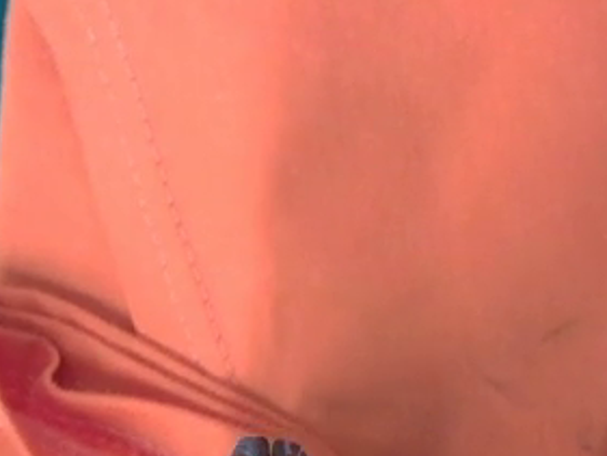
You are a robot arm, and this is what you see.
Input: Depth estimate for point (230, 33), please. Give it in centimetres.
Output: Point (230, 33) sits about 14.9 centimetres away.
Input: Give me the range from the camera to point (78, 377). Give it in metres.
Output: 0.163 metres, roughly.
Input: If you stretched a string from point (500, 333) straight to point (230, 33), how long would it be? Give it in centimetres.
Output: 6.8 centimetres
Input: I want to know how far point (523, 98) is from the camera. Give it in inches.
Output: That's 5.4 inches.
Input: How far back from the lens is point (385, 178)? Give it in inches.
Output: The depth is 5.7 inches.
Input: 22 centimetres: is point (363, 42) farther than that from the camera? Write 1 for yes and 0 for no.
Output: 0
